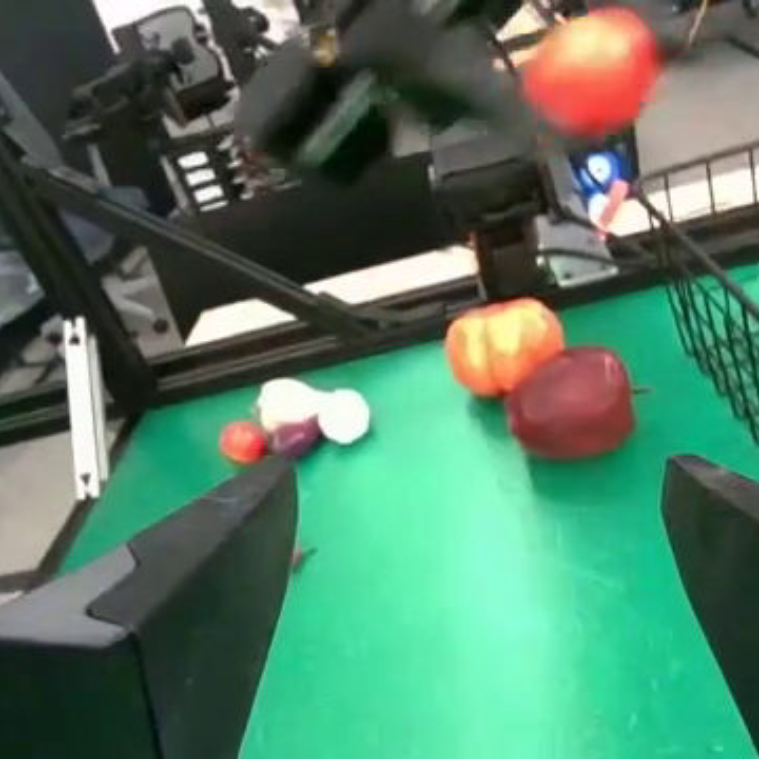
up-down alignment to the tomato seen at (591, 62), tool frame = Up by 7.0 centimeters
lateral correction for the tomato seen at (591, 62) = Right
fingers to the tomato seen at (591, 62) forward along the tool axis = 11.1 centimeters
